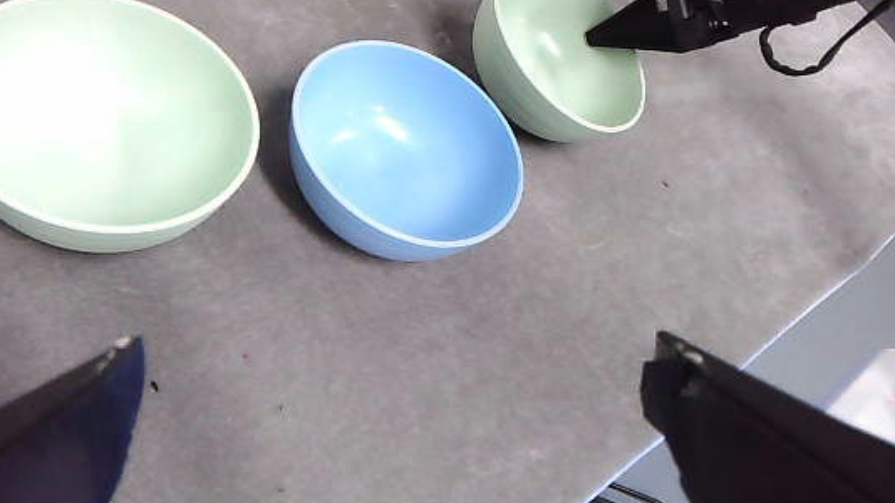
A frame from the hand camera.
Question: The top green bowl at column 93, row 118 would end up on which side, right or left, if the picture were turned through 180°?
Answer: Right.

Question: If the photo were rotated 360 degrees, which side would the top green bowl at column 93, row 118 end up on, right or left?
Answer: Left.

